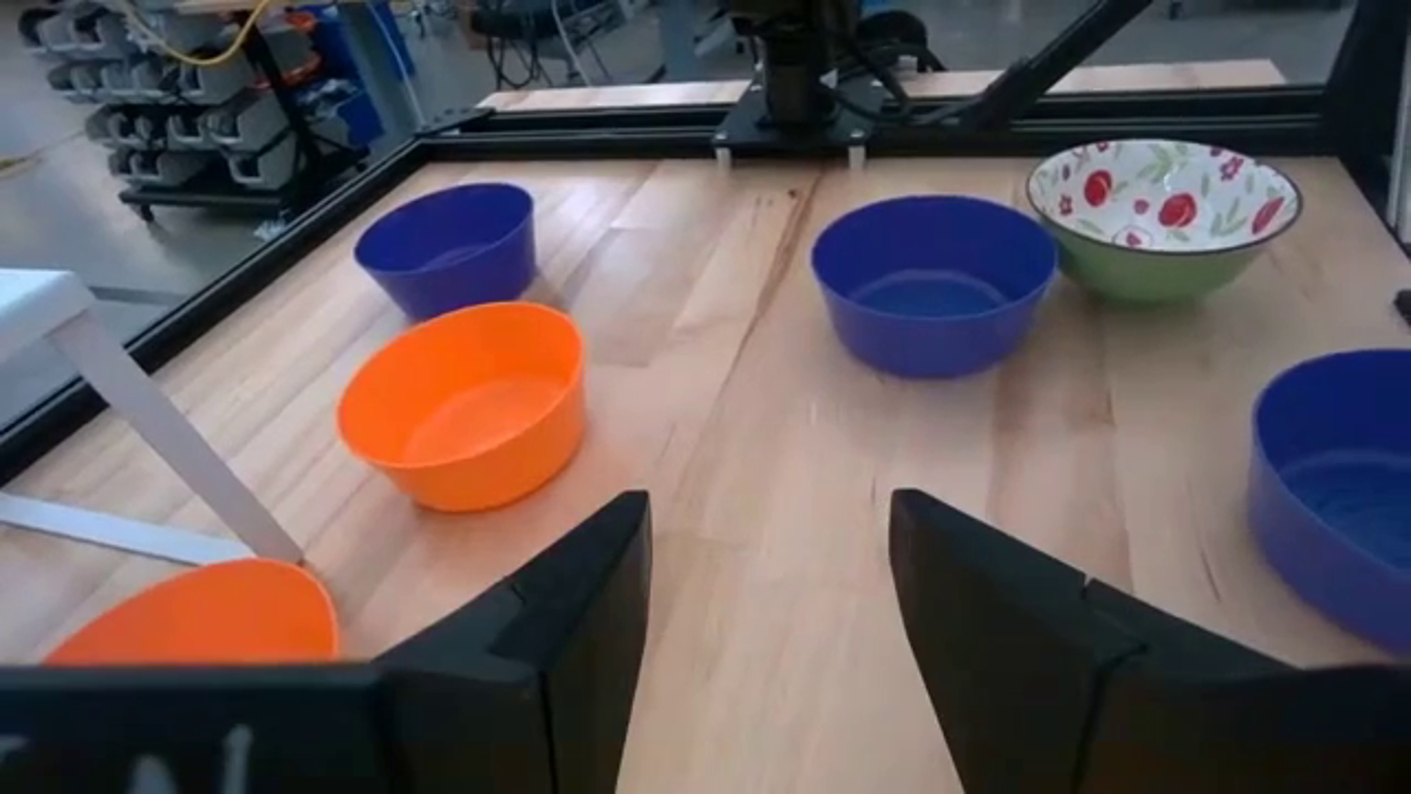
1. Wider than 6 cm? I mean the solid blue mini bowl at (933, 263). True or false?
true
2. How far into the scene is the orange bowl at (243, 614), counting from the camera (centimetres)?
27.8 cm
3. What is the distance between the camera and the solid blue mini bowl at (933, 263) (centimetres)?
42.4 cm
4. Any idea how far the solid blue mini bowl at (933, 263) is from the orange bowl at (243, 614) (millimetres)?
386 mm
